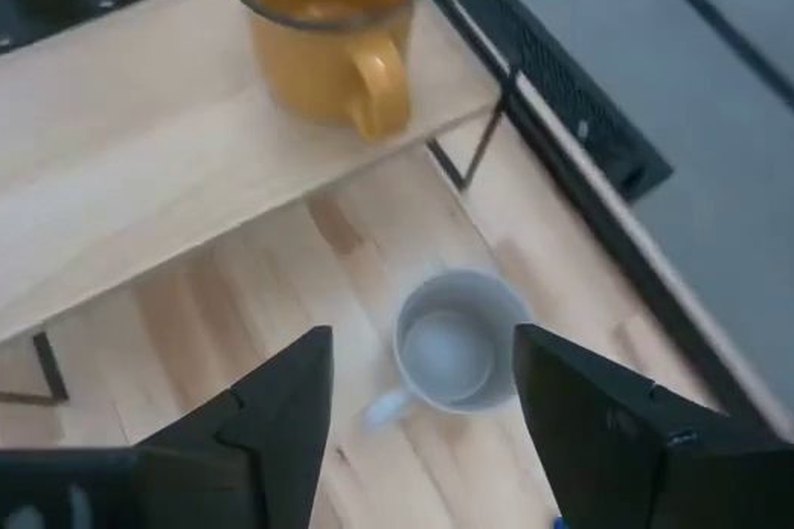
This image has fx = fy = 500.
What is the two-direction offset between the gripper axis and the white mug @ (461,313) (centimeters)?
Right by 6.3 cm, down by 13.8 cm
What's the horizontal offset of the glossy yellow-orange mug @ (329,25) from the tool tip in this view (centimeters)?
Left by 3.2 cm
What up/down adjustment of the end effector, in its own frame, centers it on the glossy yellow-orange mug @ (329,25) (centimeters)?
Up by 7.7 cm
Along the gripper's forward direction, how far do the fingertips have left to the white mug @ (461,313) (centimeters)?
28.5 cm
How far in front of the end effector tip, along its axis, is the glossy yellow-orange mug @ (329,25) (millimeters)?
164 mm
